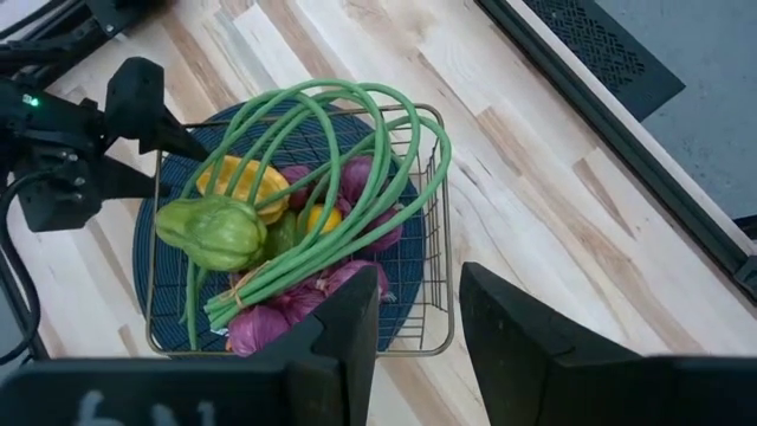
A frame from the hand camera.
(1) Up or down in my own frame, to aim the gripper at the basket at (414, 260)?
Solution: down
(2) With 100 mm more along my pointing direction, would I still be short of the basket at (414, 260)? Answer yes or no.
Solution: yes
